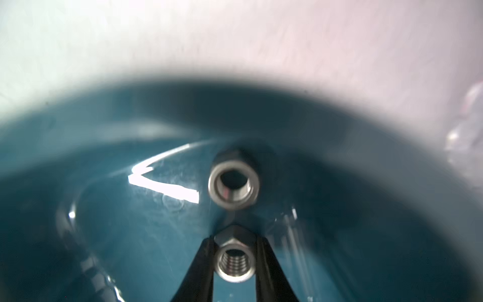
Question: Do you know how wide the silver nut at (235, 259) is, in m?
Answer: 0.019 m

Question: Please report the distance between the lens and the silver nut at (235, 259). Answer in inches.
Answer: 3.5 in

